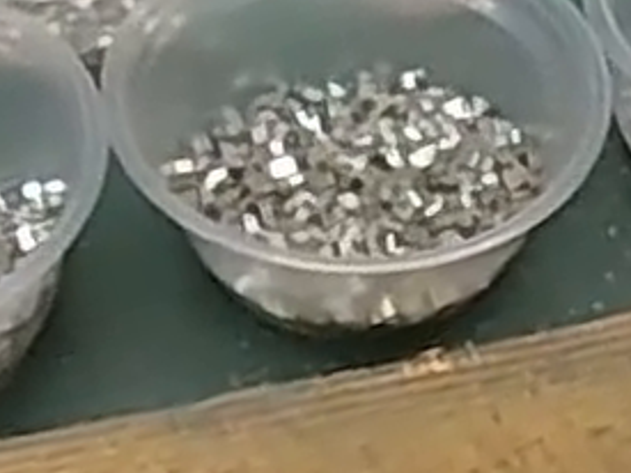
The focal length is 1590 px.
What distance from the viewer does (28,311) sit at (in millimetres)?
416

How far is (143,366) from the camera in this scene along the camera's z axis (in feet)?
1.474

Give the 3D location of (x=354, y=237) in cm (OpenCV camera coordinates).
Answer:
(1.1, 0.0, 44.5)

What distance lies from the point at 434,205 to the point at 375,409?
6.4 centimetres

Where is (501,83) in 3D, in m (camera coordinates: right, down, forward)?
(0.056, -0.046, 0.474)

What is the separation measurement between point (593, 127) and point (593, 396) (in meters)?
0.073

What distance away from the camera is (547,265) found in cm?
46.1

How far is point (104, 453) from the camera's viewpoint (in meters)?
0.413

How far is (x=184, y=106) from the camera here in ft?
1.534

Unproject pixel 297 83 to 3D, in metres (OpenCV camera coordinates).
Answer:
(-0.005, -0.047, 0.492)

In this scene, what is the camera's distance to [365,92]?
48.8cm

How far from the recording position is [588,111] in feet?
1.416

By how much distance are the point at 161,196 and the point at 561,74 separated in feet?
0.398

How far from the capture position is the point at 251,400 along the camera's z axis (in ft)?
1.383

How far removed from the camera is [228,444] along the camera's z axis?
41.4 cm
